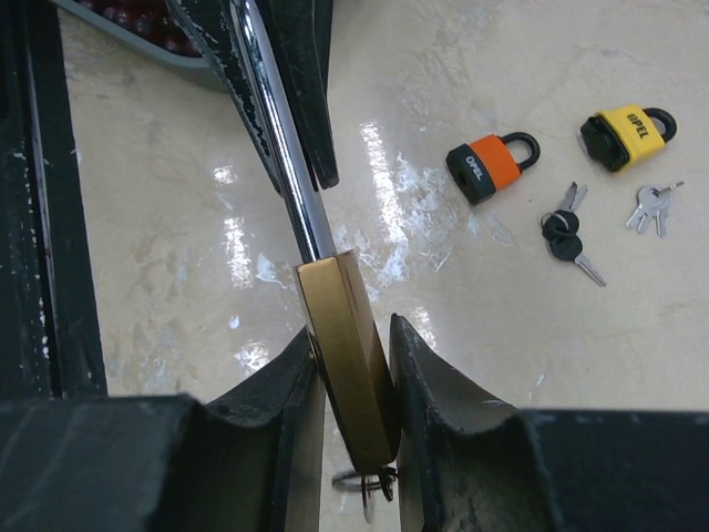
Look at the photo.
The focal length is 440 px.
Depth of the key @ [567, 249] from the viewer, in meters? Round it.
0.33 m
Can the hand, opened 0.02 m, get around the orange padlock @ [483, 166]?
No
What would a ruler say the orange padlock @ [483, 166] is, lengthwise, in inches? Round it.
3 in
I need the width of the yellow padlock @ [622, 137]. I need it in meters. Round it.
0.04 m
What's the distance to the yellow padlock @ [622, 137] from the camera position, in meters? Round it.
0.32 m
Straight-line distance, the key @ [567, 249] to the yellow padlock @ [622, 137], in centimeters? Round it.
9 cm
